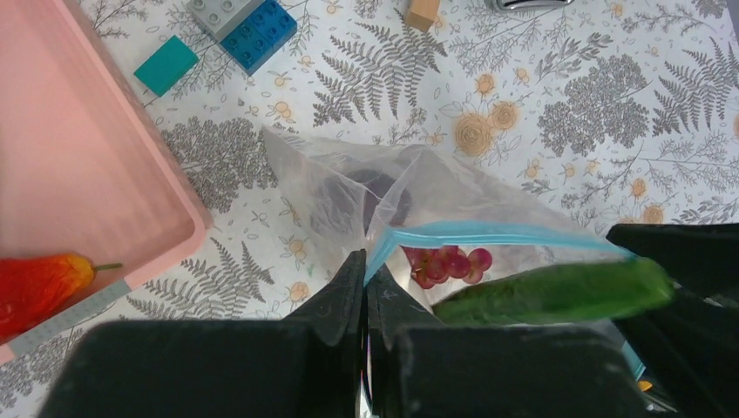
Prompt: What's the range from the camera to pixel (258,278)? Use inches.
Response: 13.9in

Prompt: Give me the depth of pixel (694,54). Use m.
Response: 0.443m

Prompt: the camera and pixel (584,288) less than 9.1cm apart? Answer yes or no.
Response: no

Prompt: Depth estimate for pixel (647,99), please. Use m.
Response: 0.432m

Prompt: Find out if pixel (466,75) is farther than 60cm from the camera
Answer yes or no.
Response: no

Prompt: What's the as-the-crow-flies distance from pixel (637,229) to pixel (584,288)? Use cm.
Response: 5.6cm

